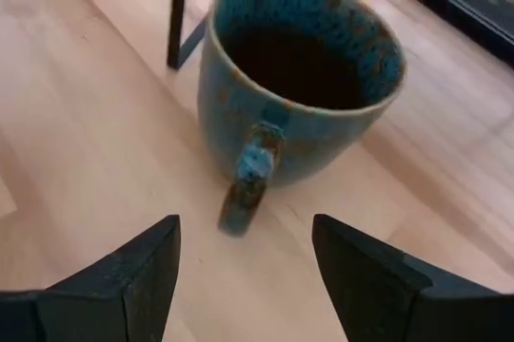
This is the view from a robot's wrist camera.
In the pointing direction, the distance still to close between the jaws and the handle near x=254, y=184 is 16 mm.
